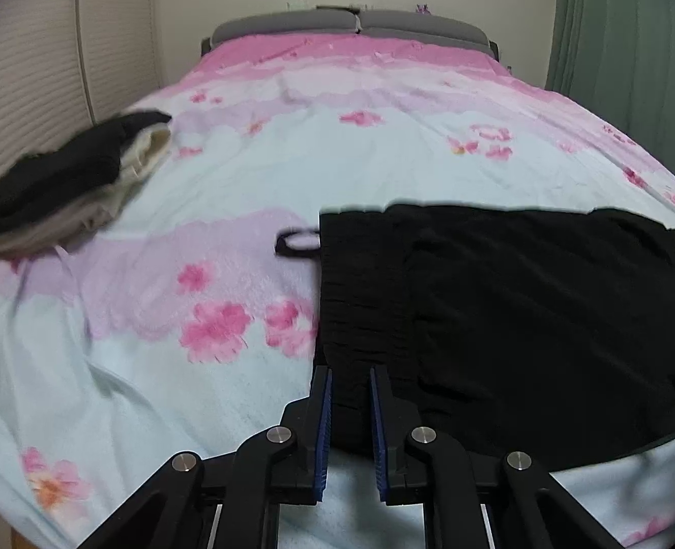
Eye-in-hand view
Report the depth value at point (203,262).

About 8.5 in

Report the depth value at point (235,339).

About 6.5 in

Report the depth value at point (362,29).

About 57.7 in

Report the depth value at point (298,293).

About 7.6 in

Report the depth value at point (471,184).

About 12.3 in

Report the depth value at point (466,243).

About 8.3 in

